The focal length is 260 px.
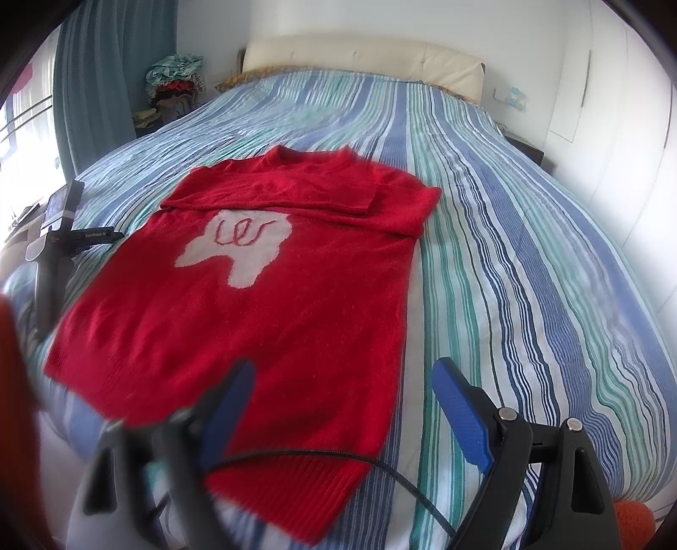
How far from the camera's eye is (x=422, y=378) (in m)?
0.184

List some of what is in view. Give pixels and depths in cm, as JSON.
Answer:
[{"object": "striped bedspread", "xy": [507, 236], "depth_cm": 32.4}]

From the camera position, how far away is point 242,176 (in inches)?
15.63

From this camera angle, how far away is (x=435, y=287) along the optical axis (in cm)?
25.3

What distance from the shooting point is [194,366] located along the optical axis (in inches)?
6.72

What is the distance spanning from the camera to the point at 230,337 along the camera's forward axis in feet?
0.633

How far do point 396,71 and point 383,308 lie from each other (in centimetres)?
161.0

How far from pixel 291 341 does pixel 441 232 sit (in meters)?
0.240

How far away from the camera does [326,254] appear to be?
267 mm

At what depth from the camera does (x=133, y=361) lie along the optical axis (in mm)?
162

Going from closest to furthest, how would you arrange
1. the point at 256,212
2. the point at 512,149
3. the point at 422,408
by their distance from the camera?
the point at 422,408
the point at 256,212
the point at 512,149

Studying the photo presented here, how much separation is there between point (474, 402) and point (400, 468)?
3.80 inches

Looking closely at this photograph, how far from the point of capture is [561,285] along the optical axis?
25.5cm

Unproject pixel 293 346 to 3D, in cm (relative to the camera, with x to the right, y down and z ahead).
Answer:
(-3.7, 4.4, 19.3)

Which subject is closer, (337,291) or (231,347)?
(231,347)

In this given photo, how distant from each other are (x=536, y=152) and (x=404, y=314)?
5.535ft

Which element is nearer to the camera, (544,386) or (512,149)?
(544,386)

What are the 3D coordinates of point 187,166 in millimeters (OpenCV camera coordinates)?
(-365, -291, 491)
